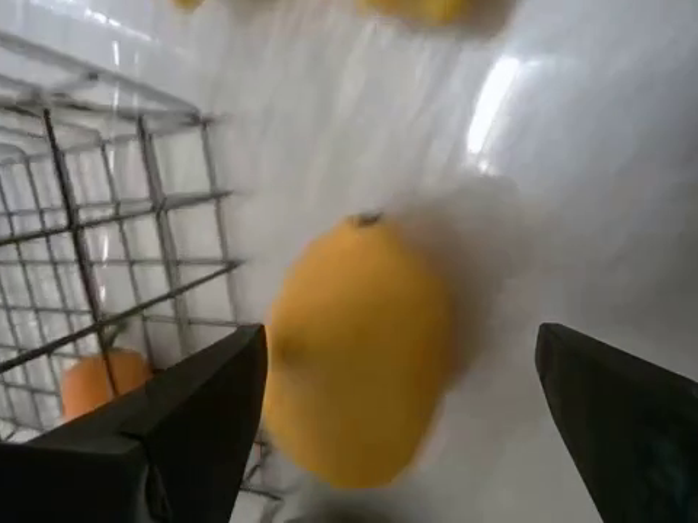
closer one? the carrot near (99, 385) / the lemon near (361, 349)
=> The lemon.
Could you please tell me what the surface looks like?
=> It is a smooth, shiny, pale grey or whitish surface that reflects the light.
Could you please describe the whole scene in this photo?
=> A yellow-orange, oval, fruit-like object lies on a shiny pale surface between two dark gripper fingers. To the left is a dark wire basket with an orange item in it or behind its mesh. Parts of other yellow objects show at the top edge, and the image is somewhat blurry.
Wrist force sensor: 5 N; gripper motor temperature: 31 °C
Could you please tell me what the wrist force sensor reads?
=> 5 N
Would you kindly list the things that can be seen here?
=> Yellow-orange oval fruit-like object, wire basket, orange item, parts of other yellow objects, dark gripper fingers
